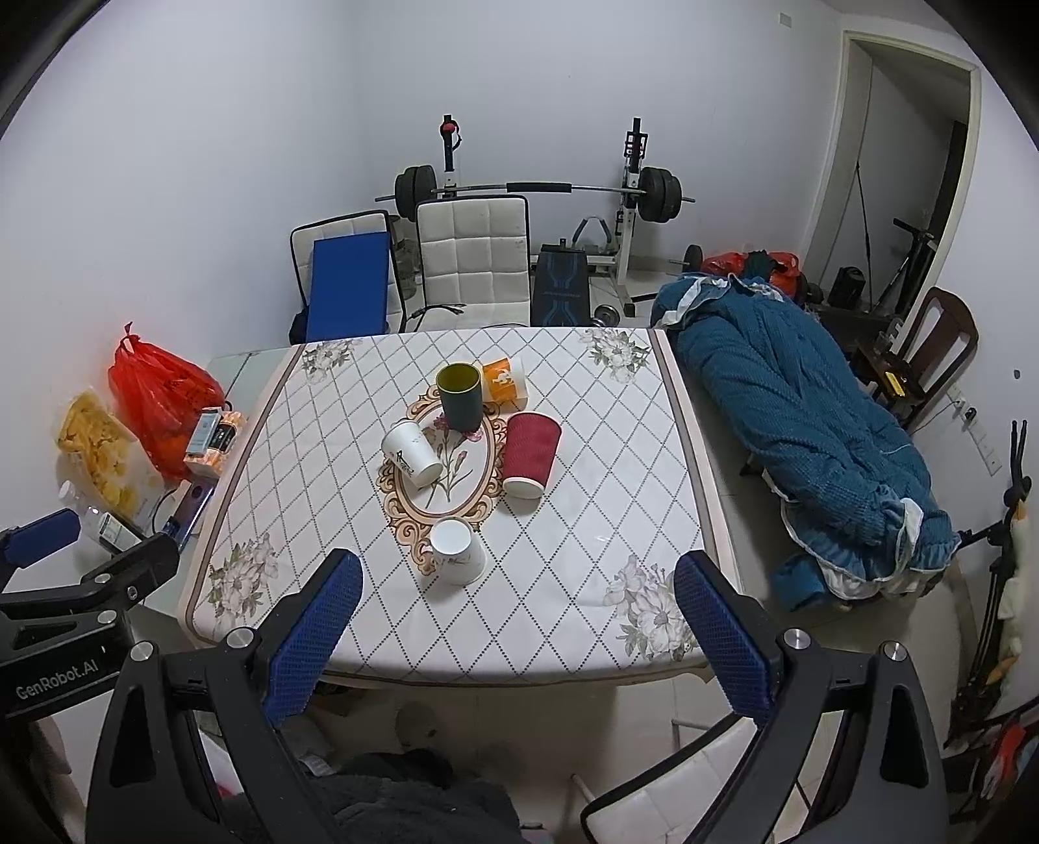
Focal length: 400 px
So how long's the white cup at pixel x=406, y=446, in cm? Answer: It comes to about 10.4cm.
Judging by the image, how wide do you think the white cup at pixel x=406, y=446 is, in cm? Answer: Approximately 6.1cm.
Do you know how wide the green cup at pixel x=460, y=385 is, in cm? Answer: 6.4cm wide.
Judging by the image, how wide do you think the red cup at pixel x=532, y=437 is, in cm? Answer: 7.3cm wide.
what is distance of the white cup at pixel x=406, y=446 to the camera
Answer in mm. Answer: It's roughly 591mm from the lens.
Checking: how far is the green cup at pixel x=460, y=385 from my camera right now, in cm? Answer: It's about 64.6cm away.
